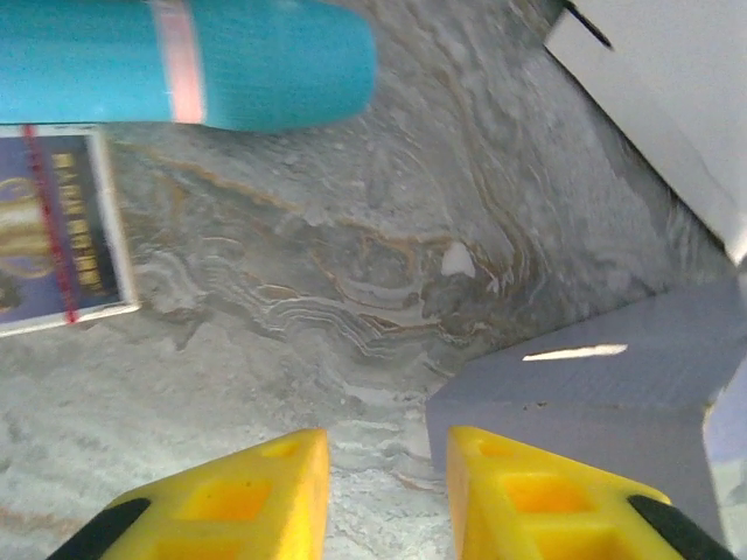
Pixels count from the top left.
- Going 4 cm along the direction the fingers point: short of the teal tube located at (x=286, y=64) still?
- Yes.
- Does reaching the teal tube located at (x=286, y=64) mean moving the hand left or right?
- Left.
